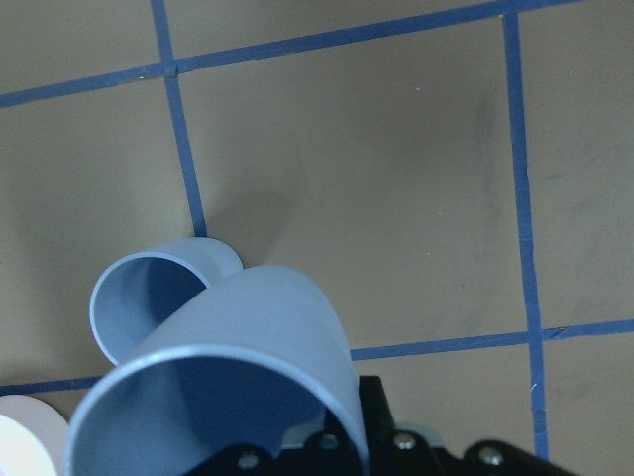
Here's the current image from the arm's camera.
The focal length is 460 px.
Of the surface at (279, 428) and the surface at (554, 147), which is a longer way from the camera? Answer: The surface at (554, 147), it's more distant.
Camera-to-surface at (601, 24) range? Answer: Maybe 305mm.
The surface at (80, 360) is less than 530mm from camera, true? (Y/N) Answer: Y
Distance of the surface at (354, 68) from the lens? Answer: 326mm from the camera.
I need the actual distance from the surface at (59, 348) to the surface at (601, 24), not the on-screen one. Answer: approx 482mm
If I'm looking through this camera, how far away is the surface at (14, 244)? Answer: The camera is 378mm from the surface at (14, 244).
